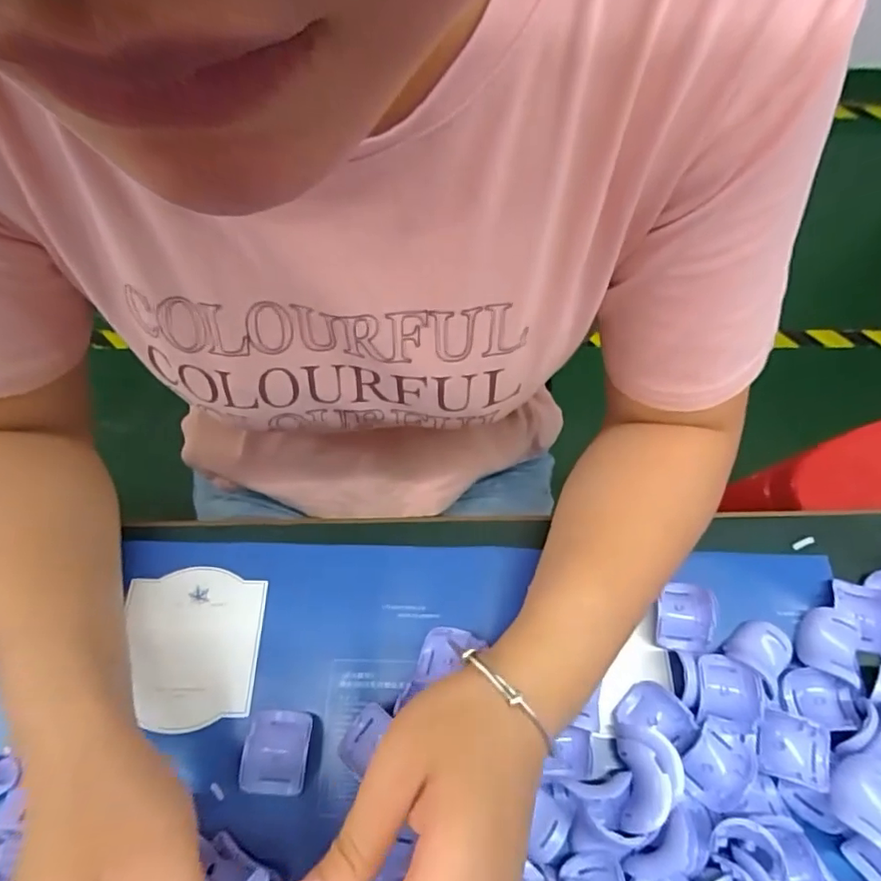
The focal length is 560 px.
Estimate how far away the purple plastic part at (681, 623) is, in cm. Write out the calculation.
Endpoints: (685, 583), (685, 652)
Actual size: about 3.9 cm
Size in pixels = 652 - 583 = 69 px
Distance = focal length * actual size / size in pixels = 560 * 3.9 / 69 = 31.7 cm
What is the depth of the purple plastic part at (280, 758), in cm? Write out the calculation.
Endpoints: (276, 709), (276, 796)
Actual size: about 4.3 cm
Size in pixels = 796 - 709 = 87 px
Distance = focal length * actual size / size in pixels = 560 * 4.3 / 87 = 27.7 cm
